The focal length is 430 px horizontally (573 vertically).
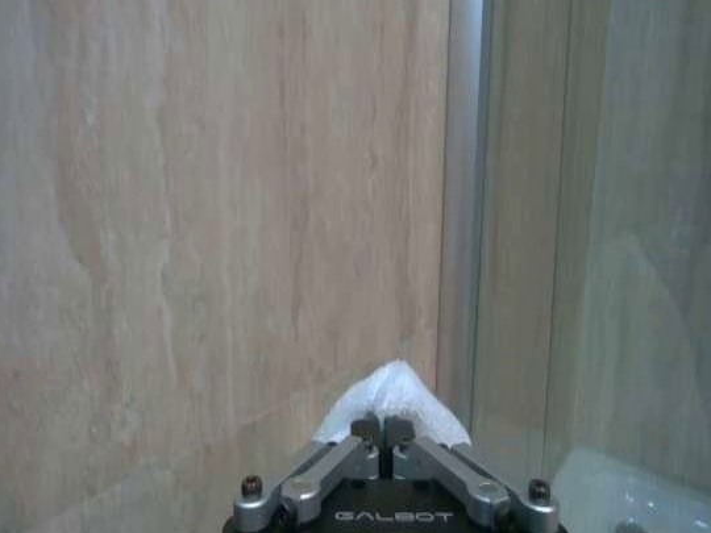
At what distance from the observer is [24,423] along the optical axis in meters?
0.229

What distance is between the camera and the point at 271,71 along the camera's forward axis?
12.73 inches

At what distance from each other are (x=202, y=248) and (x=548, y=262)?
0.367m

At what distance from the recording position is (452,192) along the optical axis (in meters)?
0.517

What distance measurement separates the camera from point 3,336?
0.219 meters

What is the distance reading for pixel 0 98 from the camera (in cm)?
21.1

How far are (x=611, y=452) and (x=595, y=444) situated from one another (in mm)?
16

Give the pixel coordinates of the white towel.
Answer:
(391,387)

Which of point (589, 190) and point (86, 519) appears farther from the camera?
point (589, 190)

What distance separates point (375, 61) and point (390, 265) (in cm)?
15.4

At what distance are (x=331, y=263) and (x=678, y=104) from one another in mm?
340

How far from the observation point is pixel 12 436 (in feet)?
0.740

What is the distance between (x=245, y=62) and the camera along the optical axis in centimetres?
30.6

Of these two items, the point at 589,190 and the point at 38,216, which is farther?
the point at 589,190

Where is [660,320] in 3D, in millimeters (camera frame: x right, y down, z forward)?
(302, 40, 416)

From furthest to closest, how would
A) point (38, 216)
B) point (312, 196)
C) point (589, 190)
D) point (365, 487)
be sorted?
point (589, 190) → point (312, 196) → point (38, 216) → point (365, 487)

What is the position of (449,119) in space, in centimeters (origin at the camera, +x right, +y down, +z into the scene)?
(11.1, -13.0, 50.7)

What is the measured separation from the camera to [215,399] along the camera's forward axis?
0.315 m
